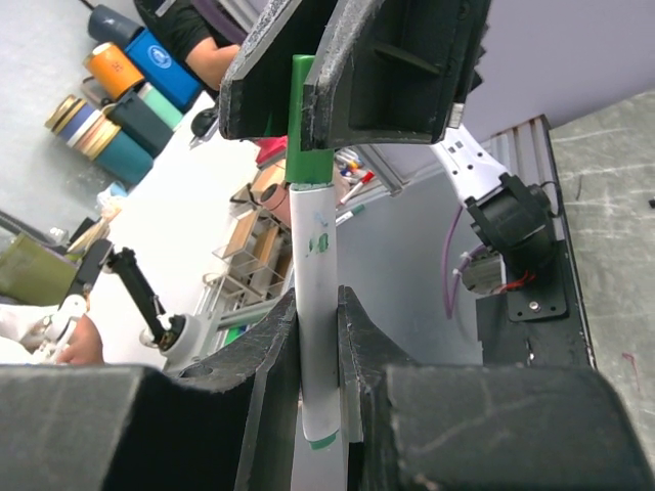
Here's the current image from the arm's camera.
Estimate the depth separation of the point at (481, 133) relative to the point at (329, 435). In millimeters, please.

626 millimeters

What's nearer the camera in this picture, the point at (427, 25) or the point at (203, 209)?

The point at (427, 25)

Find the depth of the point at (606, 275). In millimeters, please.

478 millimeters

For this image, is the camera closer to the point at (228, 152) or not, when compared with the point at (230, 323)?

No

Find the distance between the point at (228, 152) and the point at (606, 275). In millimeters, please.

2874 millimeters

